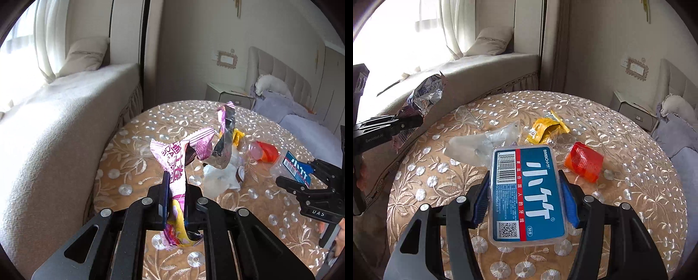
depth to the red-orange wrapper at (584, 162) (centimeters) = 18.4
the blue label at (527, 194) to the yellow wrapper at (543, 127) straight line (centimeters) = 18.5
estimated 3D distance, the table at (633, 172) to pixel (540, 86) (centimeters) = 94.6
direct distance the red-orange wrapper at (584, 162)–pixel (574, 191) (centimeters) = 11.4
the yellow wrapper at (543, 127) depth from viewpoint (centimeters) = 25.8
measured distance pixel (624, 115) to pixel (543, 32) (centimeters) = 98.0
